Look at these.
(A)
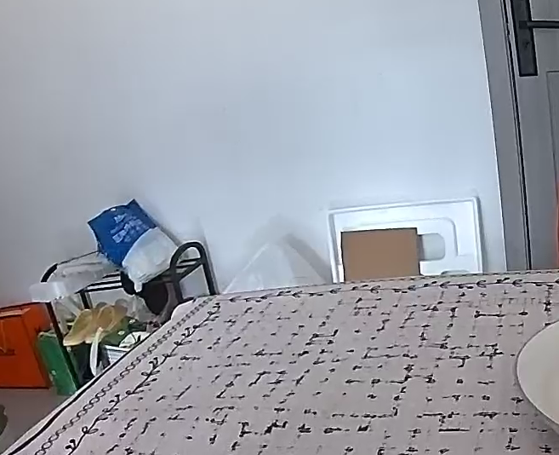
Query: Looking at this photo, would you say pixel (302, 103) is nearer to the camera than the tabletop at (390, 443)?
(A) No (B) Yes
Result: A
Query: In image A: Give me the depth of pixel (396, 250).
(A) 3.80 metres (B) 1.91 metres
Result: B
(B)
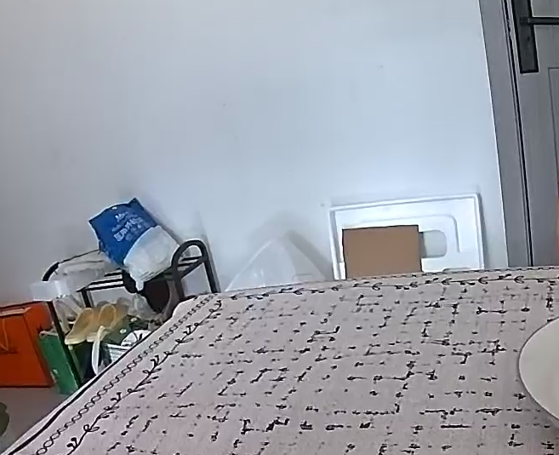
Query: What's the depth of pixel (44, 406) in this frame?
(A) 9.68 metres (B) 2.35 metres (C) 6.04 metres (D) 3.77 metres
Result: B
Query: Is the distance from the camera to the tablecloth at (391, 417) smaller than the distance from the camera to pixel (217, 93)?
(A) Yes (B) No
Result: A
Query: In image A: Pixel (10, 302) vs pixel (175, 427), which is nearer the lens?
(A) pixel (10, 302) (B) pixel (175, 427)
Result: B
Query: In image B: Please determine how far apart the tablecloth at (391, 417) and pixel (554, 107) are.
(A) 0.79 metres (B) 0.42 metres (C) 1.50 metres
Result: C
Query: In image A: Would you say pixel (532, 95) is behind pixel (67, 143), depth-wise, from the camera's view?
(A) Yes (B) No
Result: B
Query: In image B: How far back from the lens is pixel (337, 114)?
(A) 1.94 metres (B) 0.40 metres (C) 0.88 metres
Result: A
